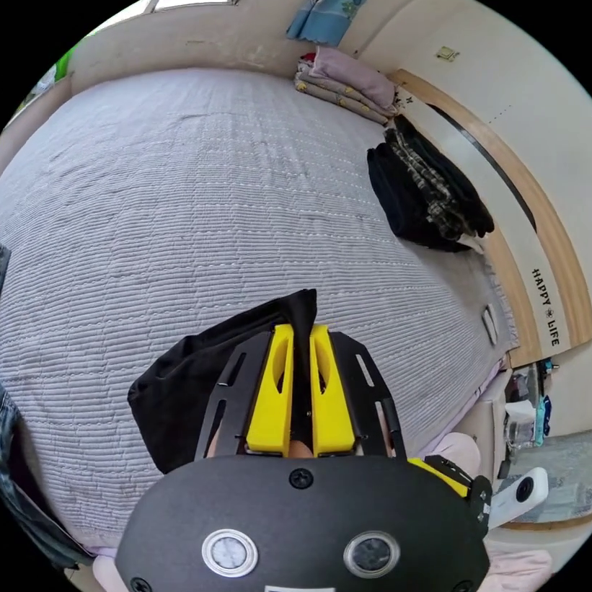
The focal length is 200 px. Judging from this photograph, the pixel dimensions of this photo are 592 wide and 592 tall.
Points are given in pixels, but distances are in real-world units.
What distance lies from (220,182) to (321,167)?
1.134ft

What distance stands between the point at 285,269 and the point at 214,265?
13.0 cm

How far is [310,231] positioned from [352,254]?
11.7 centimetres

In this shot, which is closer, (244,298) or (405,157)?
(244,298)

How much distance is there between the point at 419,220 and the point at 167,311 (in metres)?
0.687

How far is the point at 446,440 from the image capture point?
0.353 meters

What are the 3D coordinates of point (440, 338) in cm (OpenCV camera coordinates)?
(41.8, 11.3, 48.5)

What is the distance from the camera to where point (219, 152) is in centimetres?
46.4

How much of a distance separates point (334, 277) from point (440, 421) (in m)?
0.475

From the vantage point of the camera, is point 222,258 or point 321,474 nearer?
point 321,474

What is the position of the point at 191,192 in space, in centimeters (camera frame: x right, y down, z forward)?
(-22.6, -22.8, 38.1)

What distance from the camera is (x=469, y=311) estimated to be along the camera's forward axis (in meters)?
0.625

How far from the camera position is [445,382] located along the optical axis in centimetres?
43.2

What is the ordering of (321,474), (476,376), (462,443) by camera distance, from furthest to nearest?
(476,376)
(462,443)
(321,474)

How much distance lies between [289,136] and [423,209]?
52.8 centimetres

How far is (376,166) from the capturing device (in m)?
0.627

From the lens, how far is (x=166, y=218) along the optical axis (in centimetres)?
33.9

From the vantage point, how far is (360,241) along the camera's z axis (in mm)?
504

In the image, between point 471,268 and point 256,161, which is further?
point 471,268

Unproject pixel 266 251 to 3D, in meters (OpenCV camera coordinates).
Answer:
(-0.057, -0.087, 0.387)

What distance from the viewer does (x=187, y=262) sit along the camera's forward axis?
319mm

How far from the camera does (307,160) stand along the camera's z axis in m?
0.582

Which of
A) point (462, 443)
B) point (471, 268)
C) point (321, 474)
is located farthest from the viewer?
point (471, 268)
